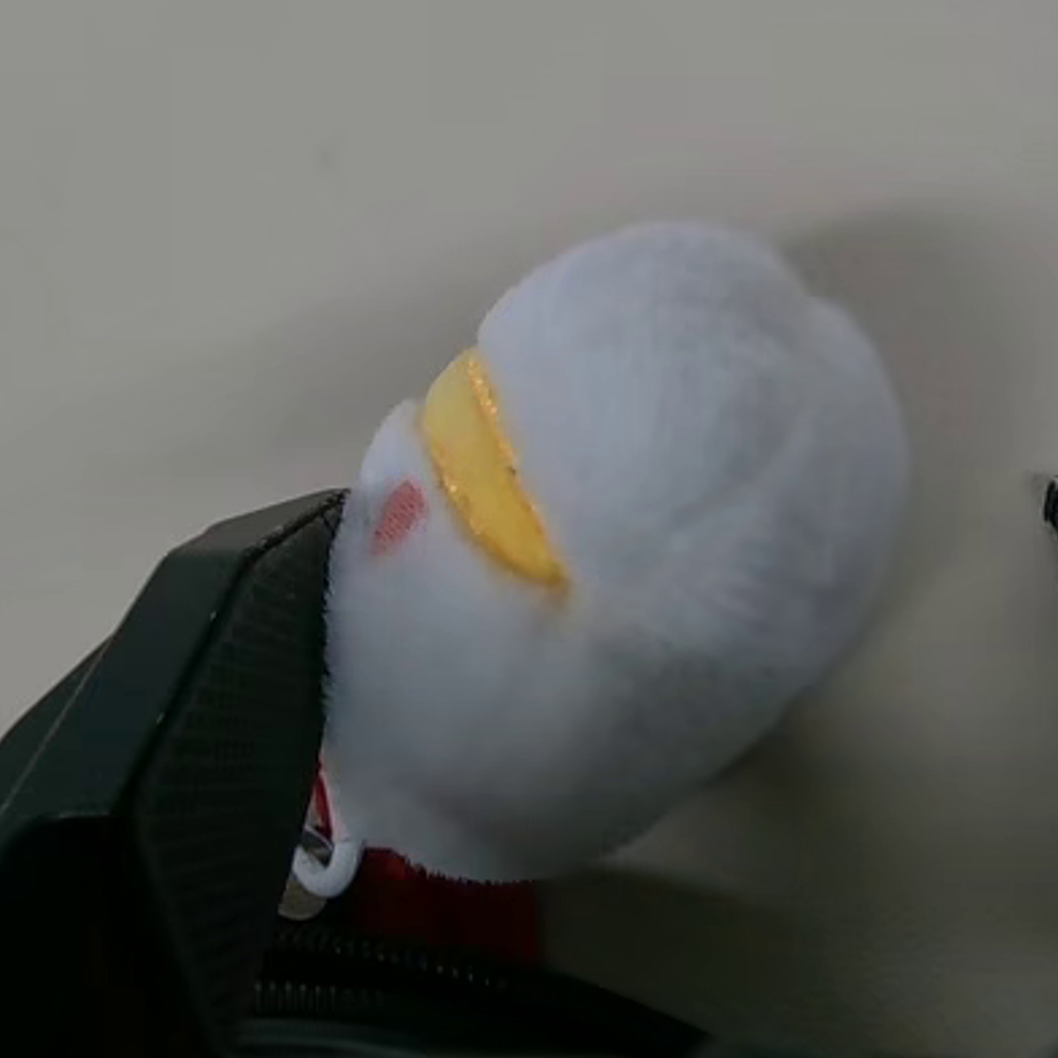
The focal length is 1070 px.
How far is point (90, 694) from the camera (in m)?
0.065
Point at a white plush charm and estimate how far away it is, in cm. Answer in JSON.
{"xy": [619, 535], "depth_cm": 8.1}
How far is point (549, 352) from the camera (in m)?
0.083
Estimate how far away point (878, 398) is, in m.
0.093
